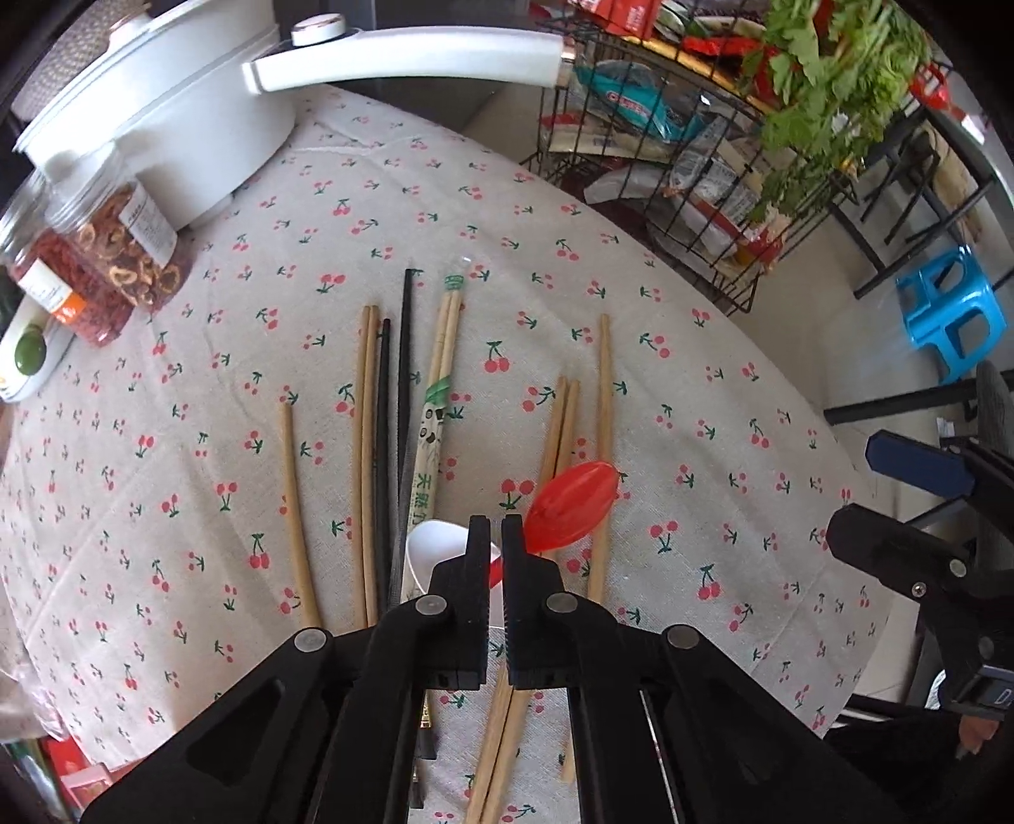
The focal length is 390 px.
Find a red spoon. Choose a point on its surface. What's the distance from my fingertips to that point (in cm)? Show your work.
Where the fingertips would meet: at (494, 529), depth ≈ 13.1 cm
Red spoon: at (571, 504), depth ≈ 15.0 cm
Ahead = object depth - fingertip depth = 15.0 - 13.1 = 1.9 cm
Right of the fingertips ≈ 3.0 cm
Down from the fingertips ≈ -0.4 cm
Total distance = sqrt(ahead^2 + right^2 + down^2) = sqrt(1.9^2 + 3.0^2 + (-0.4)^2) = 3.6 cm
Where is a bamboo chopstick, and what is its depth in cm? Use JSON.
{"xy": [297, 544], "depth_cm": 15.5}
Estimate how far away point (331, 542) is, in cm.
15.9
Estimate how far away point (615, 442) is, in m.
0.181
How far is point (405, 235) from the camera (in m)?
0.211
